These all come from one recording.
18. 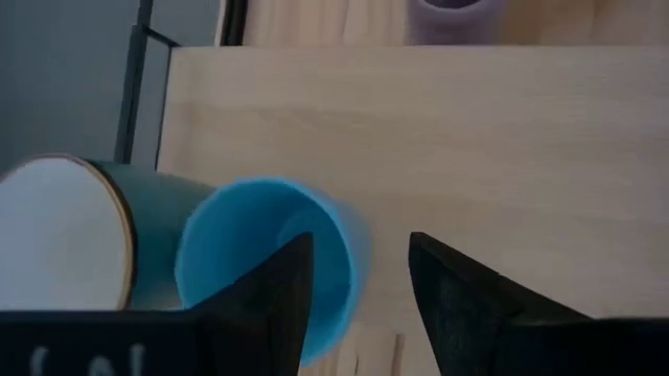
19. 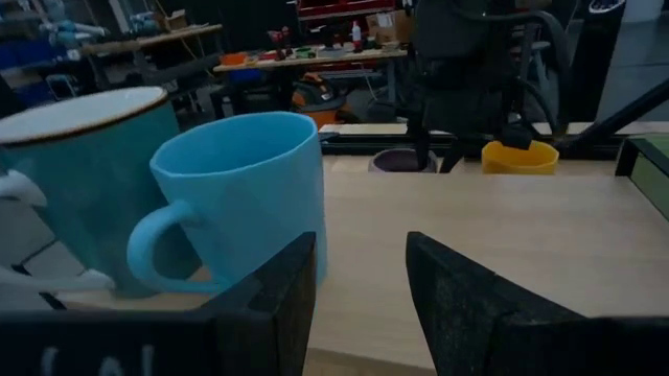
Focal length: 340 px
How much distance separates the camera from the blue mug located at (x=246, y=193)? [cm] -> roughly 15.4cm
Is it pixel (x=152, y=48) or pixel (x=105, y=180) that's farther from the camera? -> pixel (x=152, y=48)
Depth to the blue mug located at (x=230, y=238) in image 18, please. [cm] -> roughly 18.0cm
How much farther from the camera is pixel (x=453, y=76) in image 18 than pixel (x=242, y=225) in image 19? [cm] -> 5.6cm
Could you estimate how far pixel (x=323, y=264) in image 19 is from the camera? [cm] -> roughly 20.9cm
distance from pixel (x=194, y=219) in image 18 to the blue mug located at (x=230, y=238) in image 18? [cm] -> roughly 3.1cm
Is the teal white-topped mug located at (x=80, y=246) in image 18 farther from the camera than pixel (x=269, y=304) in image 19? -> yep
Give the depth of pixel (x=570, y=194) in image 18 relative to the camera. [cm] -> roughly 20.1cm
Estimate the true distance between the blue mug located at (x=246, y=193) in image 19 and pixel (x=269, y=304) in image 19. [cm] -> roughly 9.9cm
